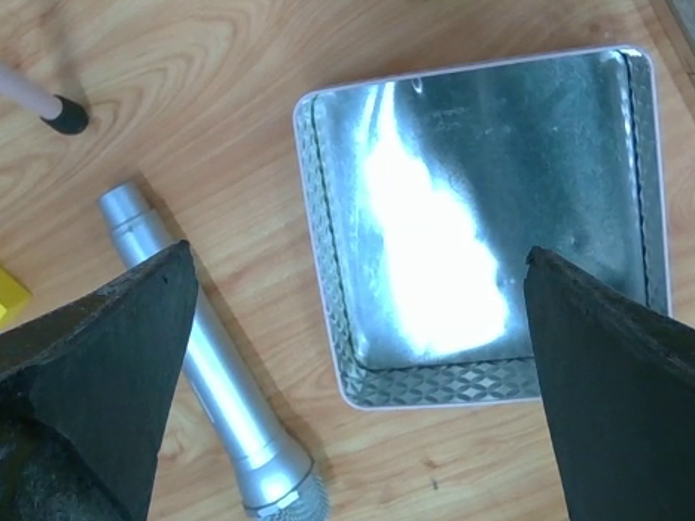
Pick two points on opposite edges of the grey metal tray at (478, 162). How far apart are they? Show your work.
Physical span ≈ 17.7 cm
Opposite edges: (469, 67), (517, 400)
Apparent span = √((517 − 469)² + (400 − 67)²) = 336 px
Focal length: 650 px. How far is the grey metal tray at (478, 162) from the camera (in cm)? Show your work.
Depth = focal length × physical span / apparent span = 650 × 17.7 / 336 = 34.2 cm
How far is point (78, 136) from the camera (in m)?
0.386
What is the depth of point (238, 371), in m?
0.376
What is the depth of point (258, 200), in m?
0.379
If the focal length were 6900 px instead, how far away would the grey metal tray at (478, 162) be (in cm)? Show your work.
Depth = focal length × physical span / apparent span = 6900 × 17.7 / 336 = 363.5 cm
